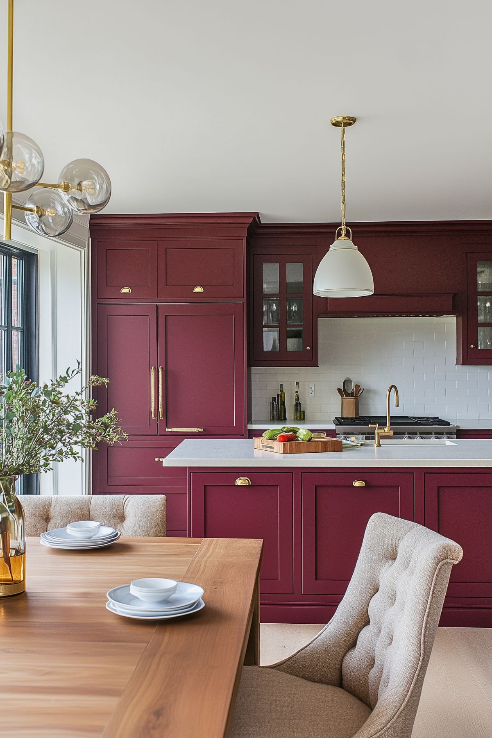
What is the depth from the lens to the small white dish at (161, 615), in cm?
132.7
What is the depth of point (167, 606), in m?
1.39
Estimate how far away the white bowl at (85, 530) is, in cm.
195.1
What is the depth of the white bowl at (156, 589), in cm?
137.4
